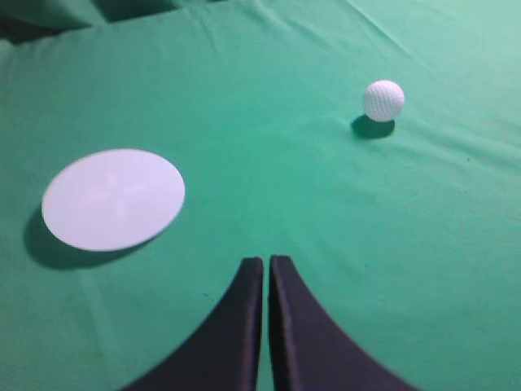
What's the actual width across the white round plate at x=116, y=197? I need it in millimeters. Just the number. 120
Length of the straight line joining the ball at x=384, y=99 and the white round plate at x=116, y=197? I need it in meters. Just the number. 0.265
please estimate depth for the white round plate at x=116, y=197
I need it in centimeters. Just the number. 35.8
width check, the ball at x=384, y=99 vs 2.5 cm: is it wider Yes
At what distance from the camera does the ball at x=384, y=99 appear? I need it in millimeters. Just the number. 385
